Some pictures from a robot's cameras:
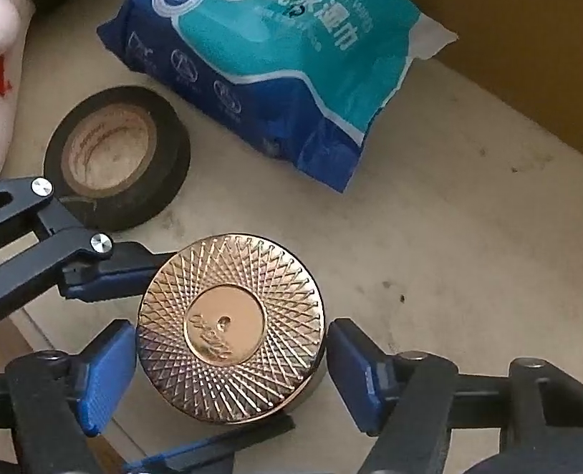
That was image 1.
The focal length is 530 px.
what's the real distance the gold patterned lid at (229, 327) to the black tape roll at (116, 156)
approximately 107mm

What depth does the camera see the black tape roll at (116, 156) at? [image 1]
approximately 205mm

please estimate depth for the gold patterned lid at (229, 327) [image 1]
approximately 130mm

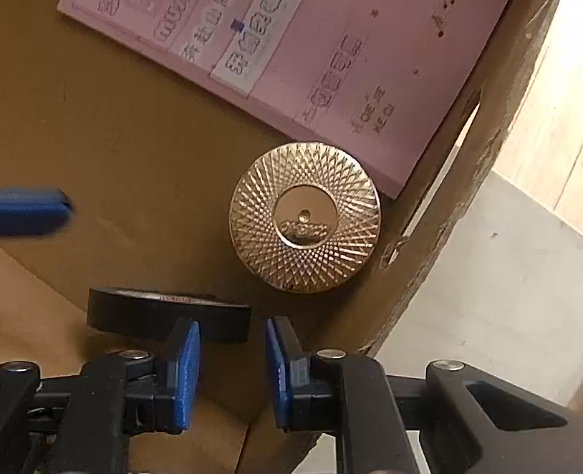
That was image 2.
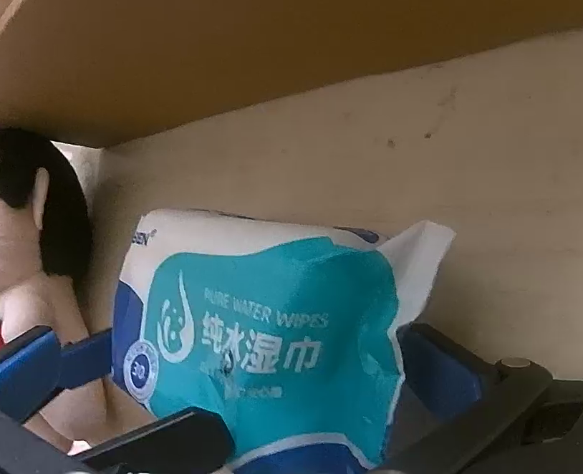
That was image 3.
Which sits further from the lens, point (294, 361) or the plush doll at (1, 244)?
the plush doll at (1, 244)

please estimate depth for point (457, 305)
approximately 150mm

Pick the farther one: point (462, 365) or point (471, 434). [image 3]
point (462, 365)

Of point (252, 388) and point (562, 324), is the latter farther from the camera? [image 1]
yes

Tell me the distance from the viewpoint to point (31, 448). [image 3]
approximately 62mm

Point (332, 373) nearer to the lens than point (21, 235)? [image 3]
yes

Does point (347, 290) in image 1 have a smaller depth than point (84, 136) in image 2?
yes

